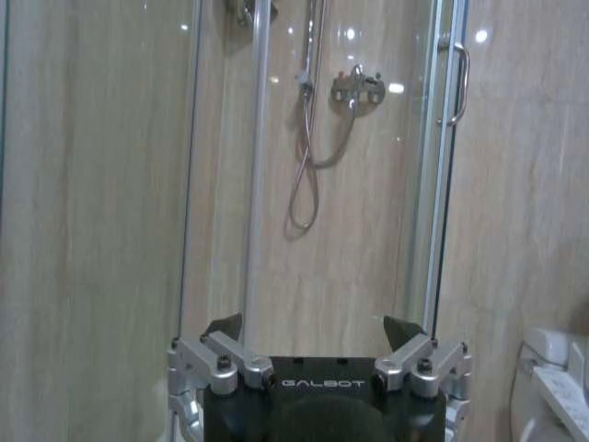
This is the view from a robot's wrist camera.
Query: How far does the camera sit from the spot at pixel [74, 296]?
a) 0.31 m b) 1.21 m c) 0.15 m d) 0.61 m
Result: d) 0.61 m
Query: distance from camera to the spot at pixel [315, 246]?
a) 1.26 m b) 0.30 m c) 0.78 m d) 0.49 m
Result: a) 1.26 m
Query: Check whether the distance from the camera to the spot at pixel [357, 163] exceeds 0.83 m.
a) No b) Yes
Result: b) Yes
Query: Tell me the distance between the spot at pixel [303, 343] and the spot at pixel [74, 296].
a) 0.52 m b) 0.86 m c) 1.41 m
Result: b) 0.86 m
